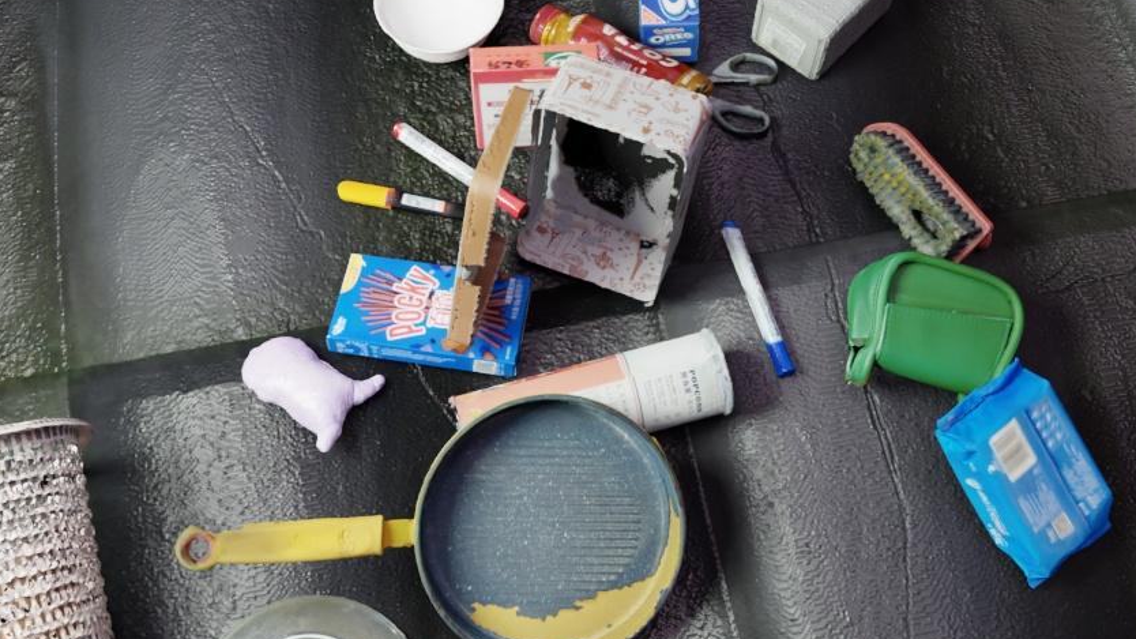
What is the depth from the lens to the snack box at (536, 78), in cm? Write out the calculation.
Opposite edges: (468, 58), (599, 58)
Actual size across the view ≈ 11.5 cm
Size in pixels = 599 − 468 = 131 px
Focal length ≈ 1250 px
Distance from the camera = focal length × actual size ÷ size in pixels = 1250 × 11.5 ÷ 131 = 109.7 cm
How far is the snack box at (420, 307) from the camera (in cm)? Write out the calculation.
Opposite edges: (336, 300), (524, 327)
Actual size across the view ≈ 15.8 cm
Size in pixels = √((524 − 336)² + (327 − 300)²) = 190 px
Distance from the camera = focal length × actual size ÷ size in pixels = 1250 × 15.8 ÷ 190 = 103.9 cm
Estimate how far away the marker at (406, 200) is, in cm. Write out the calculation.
Opposite edges: (336, 189), (461, 209)
Actual size across the view ≈ 11.2 cm
Size in pixels = √((461 − 336)² + (209 − 189)²) = 127 px
Distance from the camera = focal length × actual size ÷ size in pixels = 1250 × 11.2 ÷ 127 = 110.2 cm
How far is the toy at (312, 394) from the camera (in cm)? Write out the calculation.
Opposite edges: (249, 352), (341, 431)
Actual size across the view ≈ 9.9 cm
Size in pixels = √((341 − 249)² + (431 − 352)²) = 121 px
Distance from the camera = focal length × actual size ÷ size in pixels = 1250 × 9.9 ÷ 121 = 102.3 cm
